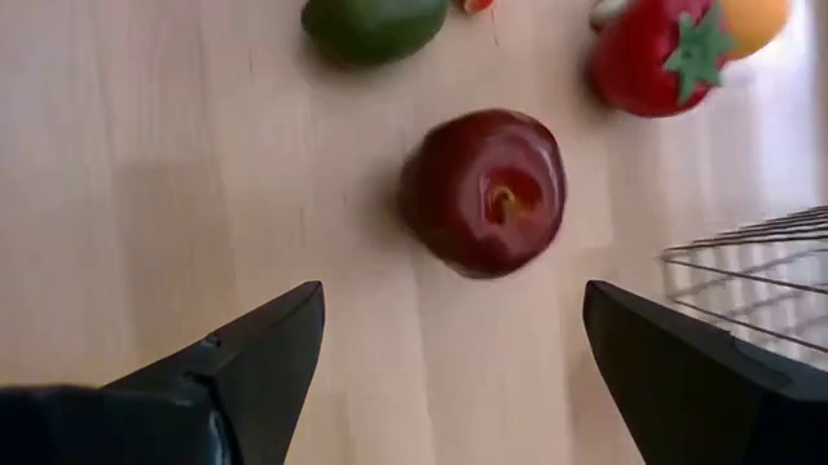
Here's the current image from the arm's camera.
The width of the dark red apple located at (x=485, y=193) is 69 mm.
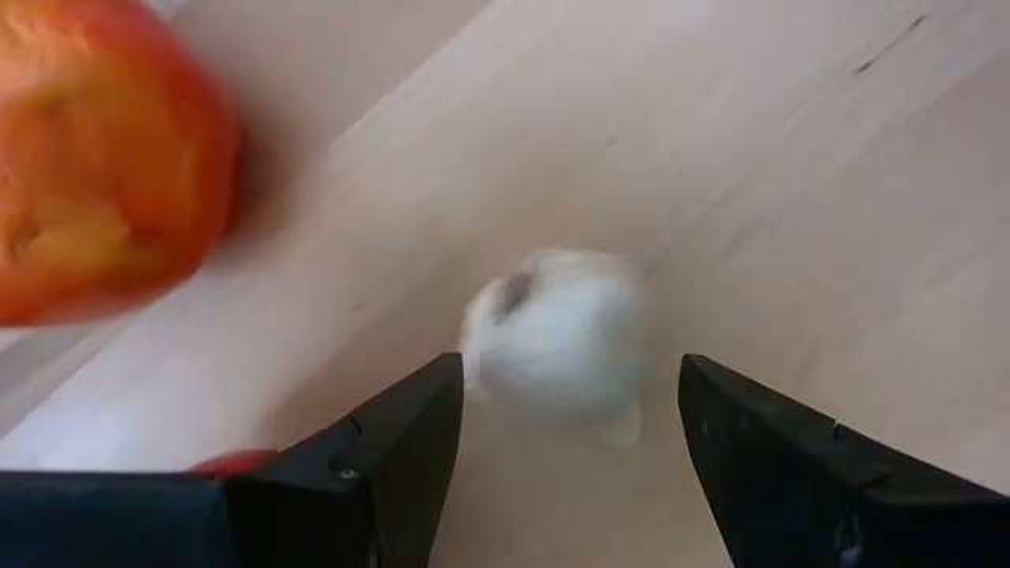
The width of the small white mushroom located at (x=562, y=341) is 52 mm.
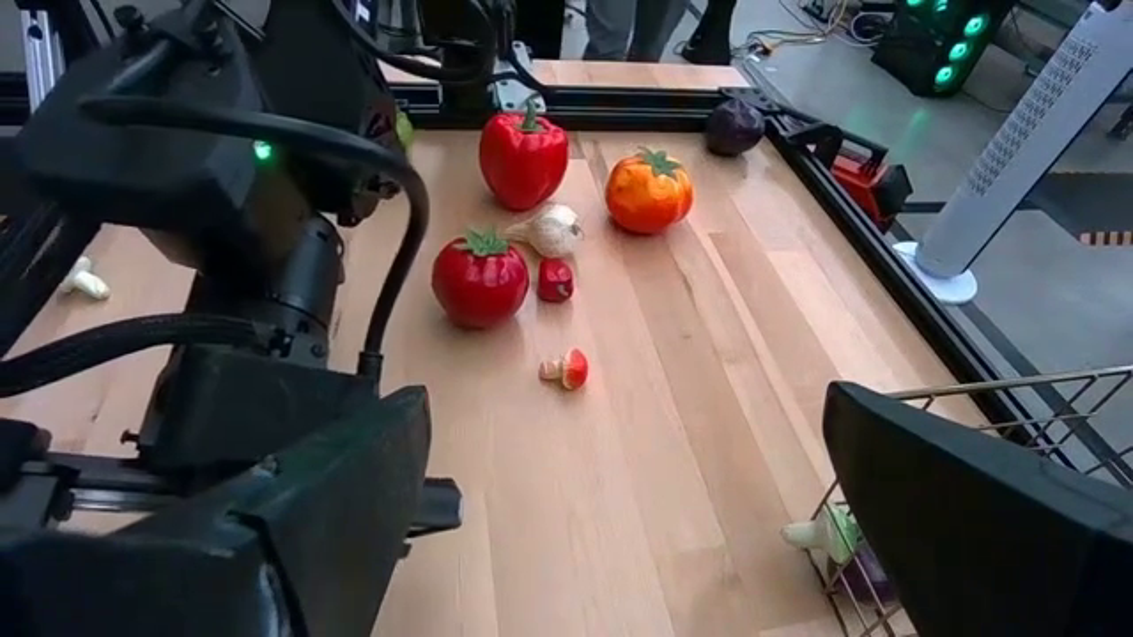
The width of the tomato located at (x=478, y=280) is 69 mm.
